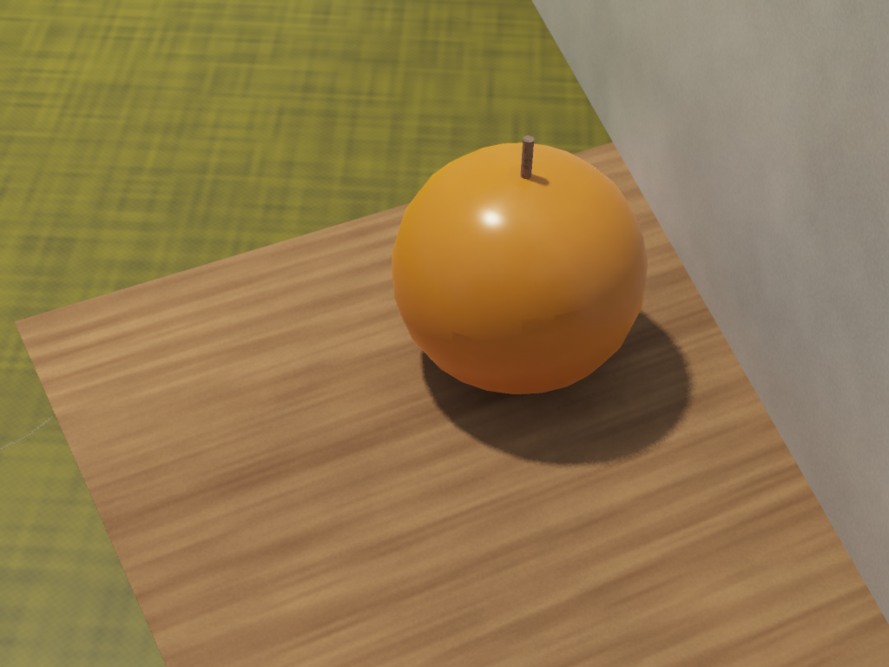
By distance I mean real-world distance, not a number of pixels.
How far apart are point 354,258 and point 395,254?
5.2 cm

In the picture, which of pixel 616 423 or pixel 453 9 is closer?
pixel 616 423

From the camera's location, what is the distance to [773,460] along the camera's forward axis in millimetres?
356

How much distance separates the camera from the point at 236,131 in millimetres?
445

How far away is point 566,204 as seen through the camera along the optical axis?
33.7 centimetres

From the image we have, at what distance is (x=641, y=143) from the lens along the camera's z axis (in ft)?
1.384

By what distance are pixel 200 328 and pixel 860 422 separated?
0.163m

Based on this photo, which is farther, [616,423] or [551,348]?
[616,423]

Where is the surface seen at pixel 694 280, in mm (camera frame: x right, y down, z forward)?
(66, -14, 400)

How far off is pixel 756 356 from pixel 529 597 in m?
0.088

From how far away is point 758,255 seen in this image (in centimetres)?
35.7

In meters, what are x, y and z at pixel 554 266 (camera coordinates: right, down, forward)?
(0.024, -0.015, 0.332)

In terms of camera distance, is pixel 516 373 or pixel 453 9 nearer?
pixel 516 373

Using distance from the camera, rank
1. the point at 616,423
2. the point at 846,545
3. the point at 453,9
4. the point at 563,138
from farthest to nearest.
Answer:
the point at 453,9, the point at 563,138, the point at 616,423, the point at 846,545

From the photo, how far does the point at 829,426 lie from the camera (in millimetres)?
335

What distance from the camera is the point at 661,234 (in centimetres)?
41.4

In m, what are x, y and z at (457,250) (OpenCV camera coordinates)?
(0.003, -0.018, 0.335)

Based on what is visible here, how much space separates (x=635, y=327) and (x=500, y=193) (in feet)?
0.224

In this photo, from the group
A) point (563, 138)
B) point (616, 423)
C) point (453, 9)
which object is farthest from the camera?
point (453, 9)

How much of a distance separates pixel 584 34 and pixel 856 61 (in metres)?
0.165

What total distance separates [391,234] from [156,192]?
0.068 metres

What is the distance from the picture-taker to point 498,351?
13.32 inches

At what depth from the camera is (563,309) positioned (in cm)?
33.4
